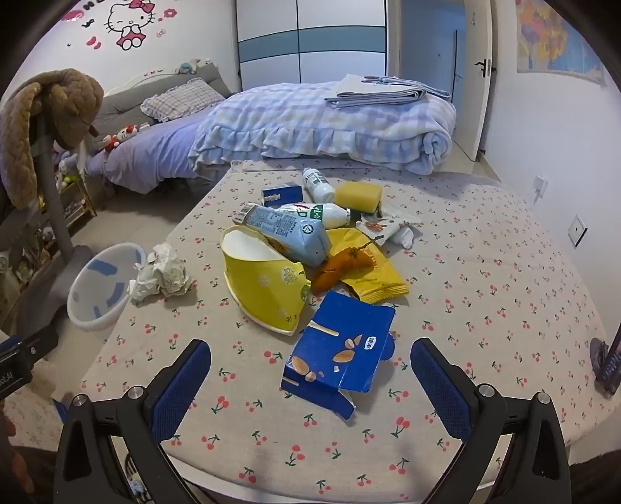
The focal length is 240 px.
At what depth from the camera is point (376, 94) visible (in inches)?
14.85

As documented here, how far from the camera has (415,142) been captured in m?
0.385

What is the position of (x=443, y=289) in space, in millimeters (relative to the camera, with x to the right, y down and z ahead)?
(154, 20, 253)

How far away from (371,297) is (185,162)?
0.814 m

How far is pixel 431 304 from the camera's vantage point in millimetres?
240

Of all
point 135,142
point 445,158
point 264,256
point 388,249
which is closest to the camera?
point 264,256

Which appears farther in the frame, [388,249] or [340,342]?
[388,249]

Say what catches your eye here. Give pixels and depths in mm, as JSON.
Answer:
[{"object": "crushed yellow paper bowl", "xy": [268, 287], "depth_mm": 200}, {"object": "blue carton", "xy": [342, 349], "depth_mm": 190}]

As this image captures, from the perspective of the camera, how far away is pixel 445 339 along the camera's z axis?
209 millimetres

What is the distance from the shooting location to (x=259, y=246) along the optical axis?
0.747 ft

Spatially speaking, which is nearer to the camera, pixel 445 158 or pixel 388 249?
pixel 388 249

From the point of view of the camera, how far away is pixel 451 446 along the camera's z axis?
13.4 cm

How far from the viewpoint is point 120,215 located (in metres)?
1.061

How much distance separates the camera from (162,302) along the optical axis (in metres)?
0.248

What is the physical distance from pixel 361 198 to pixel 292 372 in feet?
0.809

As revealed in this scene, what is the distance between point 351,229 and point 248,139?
0.398 metres

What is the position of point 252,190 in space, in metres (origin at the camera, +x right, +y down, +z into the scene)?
(-0.114, -0.159, 0.429)

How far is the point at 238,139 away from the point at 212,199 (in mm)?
218
